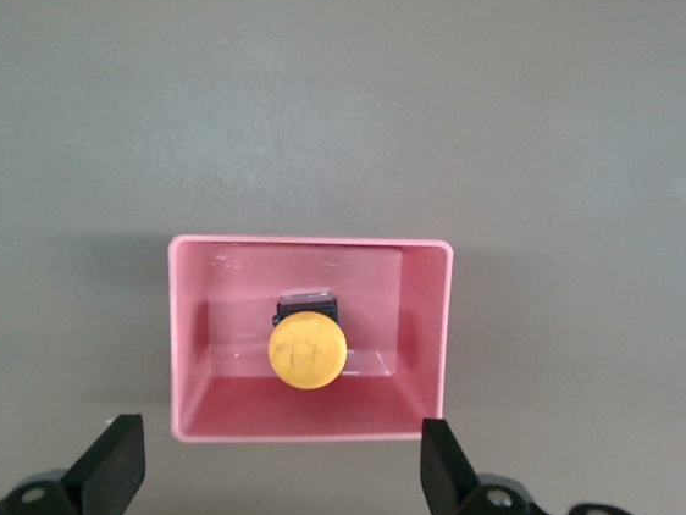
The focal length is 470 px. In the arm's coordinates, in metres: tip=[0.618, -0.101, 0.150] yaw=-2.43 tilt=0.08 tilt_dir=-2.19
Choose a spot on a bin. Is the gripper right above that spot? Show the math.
Bin: at (309, 426)
Where the gripper would land: (283, 366)
Offset right in the picture ≈ 0.014 m
Offset up in the picture ≈ -0.044 m
Picture right, in the arm's axes = (cos(yaw), sin(yaw)) = (cos(-2.43), sin(-2.43)) = (-0.757, -0.653)
Picture up, in the arm's axes = (-sin(yaw), cos(yaw)) = (0.653, -0.757)
Move = offset right * picture right + offset up * picture up = 0.014 * (-0.757, -0.653) + (-0.044) * (0.653, -0.757) = (-0.039, 0.024) m
Target = tip + move = (0.618, -0.101) + (-0.039, 0.024) = (0.579, -0.077) m
Distance to move = sqrt((-0.039)^2 + 0.024^2) = 0.046 m
Lined up (within 0.02 m)? 0.046 >= 0.02, so no
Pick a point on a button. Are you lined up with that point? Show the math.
Button: at (306, 350)
Where the gripper would land: (283, 366)
Offset right in the picture ≈ 0.012 m
Offset up in the picture ≈ 0.007 m
Picture right, in the arm's axes = (cos(yaw), sin(yaw)) = (cos(-2.43), sin(-2.43)) = (-0.757, -0.653)
Picture up, in the arm's axes = (-sin(yaw), cos(yaw)) = (0.653, -0.757)
Move = offset right * picture right + offset up * picture up = 0.012 * (-0.757, -0.653) + 0.007 * (0.653, -0.757) = (-0.005, -0.013) m
Target = tip + move = (0.618, -0.101) + (-0.005, -0.013) = (0.613, -0.114) m
Distance to move = sqrt((-0.005)^2 + (-0.013)^2) = 0.014 m
Lined up (within 0.02 m)? 0.014 < 0.02, so yes
